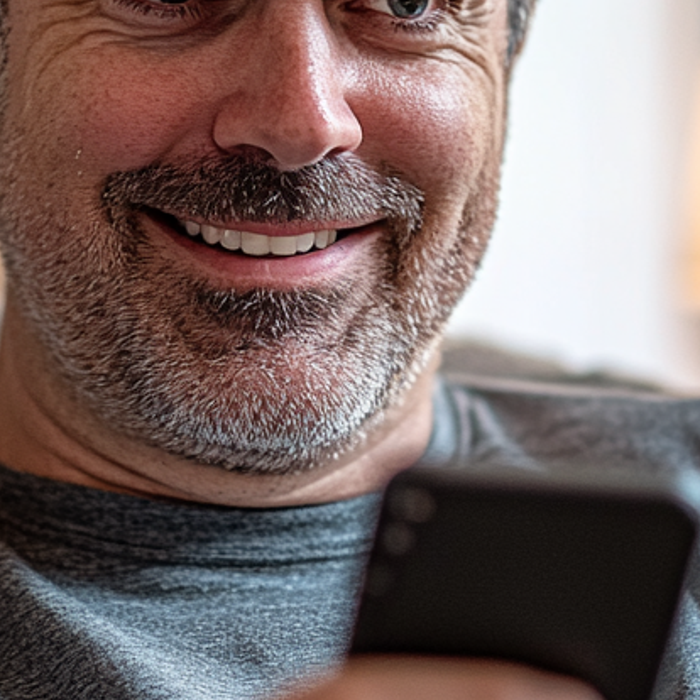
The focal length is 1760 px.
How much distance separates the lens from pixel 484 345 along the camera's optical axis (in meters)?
1.36

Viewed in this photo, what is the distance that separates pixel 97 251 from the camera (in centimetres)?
94

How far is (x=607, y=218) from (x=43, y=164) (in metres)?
1.82

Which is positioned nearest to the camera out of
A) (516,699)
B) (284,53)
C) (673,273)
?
(516,699)

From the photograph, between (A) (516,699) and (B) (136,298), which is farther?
(B) (136,298)

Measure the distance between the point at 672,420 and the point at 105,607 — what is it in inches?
14.3

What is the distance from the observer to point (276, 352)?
3.05 feet

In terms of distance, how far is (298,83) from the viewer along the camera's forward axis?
90 centimetres

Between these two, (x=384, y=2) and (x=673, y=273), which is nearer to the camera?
(x=384, y=2)

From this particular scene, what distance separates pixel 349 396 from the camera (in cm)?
93

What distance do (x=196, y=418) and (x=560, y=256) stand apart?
6.03 feet

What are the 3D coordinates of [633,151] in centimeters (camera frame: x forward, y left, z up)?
(266, -43, 30)

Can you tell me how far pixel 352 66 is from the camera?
3.07 feet

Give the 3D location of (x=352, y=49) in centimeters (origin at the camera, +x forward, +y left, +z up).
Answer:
(94, 0, 16)

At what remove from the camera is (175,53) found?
933mm

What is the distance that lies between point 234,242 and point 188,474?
0.13 meters

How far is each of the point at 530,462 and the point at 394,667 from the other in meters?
0.52

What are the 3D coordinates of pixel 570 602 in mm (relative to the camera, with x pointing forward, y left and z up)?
(523, -64, -74)

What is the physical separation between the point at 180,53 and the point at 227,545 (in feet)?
0.86

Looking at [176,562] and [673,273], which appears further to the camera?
[673,273]

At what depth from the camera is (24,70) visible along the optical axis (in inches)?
38.5

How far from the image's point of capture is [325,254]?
95 cm

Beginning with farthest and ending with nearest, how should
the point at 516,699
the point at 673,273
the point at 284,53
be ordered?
1. the point at 673,273
2. the point at 284,53
3. the point at 516,699
